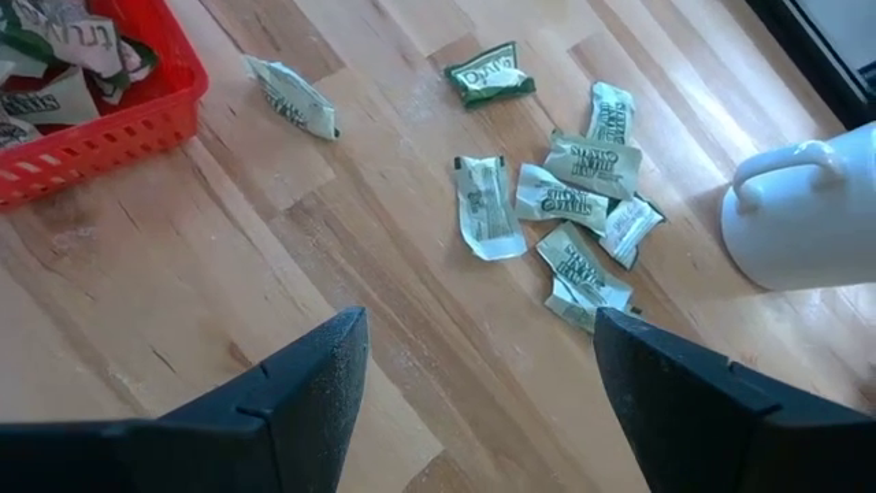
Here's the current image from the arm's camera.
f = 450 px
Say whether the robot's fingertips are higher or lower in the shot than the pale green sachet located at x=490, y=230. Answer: Lower.
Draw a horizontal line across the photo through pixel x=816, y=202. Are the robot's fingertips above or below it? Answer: Below.
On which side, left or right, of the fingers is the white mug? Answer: Right.
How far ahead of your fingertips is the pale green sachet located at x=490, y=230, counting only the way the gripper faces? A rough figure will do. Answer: 0.14 m.
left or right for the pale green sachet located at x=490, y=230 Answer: Right.
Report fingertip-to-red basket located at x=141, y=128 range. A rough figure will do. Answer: 0.17 m.
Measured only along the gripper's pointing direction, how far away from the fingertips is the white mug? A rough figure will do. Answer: 0.14 m.
